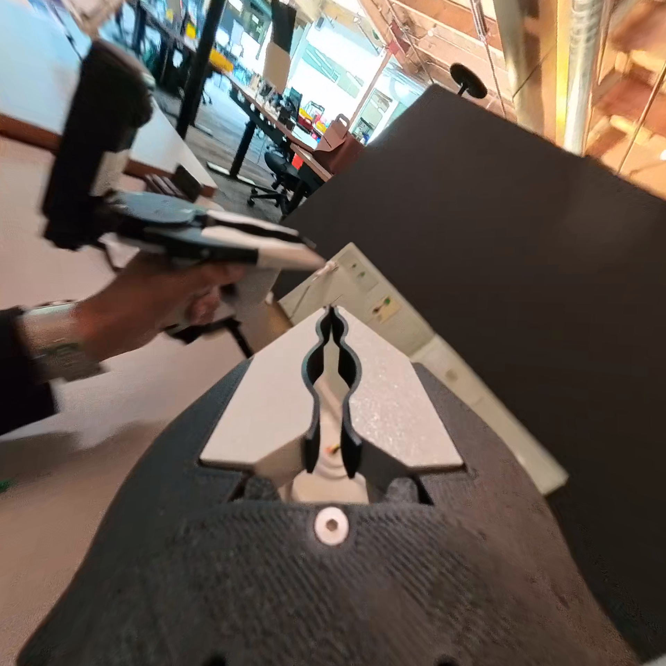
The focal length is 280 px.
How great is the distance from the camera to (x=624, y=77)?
3607 mm

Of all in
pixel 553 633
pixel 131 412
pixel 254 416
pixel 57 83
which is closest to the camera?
pixel 553 633

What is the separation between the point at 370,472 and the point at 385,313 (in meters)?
0.205

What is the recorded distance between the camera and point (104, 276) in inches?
14.99

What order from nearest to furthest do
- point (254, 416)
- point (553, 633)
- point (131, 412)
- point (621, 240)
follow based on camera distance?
point (553, 633), point (254, 416), point (621, 240), point (131, 412)

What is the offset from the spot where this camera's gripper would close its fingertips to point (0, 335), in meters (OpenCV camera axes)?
(-0.211, 0.016, 0.025)

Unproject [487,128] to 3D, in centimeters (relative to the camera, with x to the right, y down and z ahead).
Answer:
(14.8, -19.6, 26.8)

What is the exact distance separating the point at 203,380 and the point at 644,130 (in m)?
5.828

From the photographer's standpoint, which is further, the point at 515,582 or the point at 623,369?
the point at 623,369

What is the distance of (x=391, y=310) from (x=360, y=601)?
0.777 feet

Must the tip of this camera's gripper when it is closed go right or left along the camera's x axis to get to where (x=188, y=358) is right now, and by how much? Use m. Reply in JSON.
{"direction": "left", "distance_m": 0.190}

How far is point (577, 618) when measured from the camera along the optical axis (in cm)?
4.2

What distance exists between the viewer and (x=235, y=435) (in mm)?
70

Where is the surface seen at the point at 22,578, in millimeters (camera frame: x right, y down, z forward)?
(-204, 161, 183)

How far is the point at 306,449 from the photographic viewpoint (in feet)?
0.232

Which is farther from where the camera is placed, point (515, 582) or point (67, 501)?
point (67, 501)

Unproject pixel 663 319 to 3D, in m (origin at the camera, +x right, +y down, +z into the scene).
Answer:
(0.223, -0.009, 0.189)

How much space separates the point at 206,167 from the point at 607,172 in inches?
130.62

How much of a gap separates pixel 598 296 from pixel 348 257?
20.7 centimetres

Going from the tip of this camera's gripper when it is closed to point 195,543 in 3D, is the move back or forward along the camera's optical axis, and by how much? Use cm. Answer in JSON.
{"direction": "back", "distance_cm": 10.5}

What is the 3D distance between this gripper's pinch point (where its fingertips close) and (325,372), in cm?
12.5

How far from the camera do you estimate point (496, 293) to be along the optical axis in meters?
0.233

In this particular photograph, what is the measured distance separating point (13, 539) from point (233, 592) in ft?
0.898

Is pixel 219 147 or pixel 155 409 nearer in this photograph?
pixel 155 409

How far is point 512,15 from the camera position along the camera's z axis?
8.808 feet

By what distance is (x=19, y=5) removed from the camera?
82.9 centimetres

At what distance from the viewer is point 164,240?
185 mm
